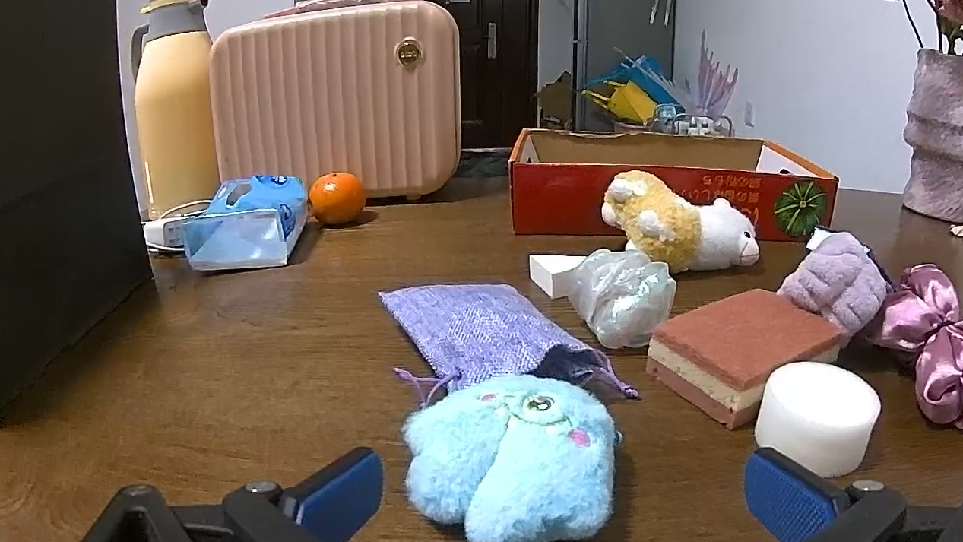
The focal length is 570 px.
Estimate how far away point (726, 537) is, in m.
0.214
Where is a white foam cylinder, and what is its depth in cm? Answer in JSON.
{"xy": [819, 414], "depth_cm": 23.6}
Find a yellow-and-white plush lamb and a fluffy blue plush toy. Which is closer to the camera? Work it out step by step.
Yellow-and-white plush lamb: at (684, 236), depth ≈ 42.8 cm
Fluffy blue plush toy: at (515, 455), depth ≈ 21.2 cm
Comparison: 21.2 < 42.8
Closer: fluffy blue plush toy
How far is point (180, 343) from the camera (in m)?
0.342
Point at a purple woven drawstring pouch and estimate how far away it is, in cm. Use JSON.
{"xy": [473, 335], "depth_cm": 29.2}
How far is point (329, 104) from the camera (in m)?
0.572
